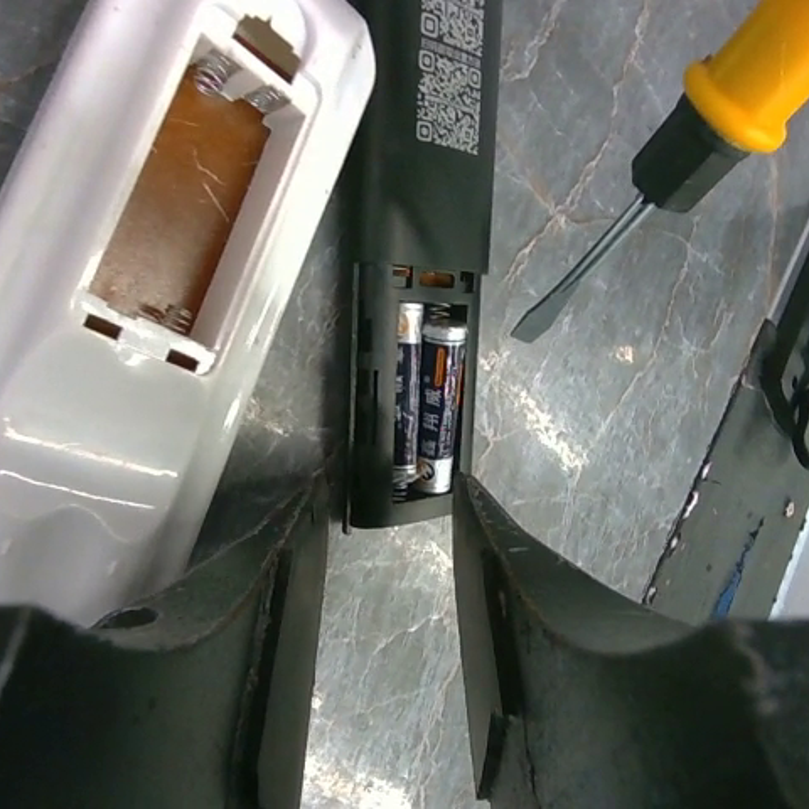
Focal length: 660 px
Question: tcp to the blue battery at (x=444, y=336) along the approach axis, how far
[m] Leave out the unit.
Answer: 0.03

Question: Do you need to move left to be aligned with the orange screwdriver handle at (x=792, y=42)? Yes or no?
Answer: no

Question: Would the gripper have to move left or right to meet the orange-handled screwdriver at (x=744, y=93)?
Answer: right

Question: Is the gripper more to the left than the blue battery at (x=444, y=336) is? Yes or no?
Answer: yes

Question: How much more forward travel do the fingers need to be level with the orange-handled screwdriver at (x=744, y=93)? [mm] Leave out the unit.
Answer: 15

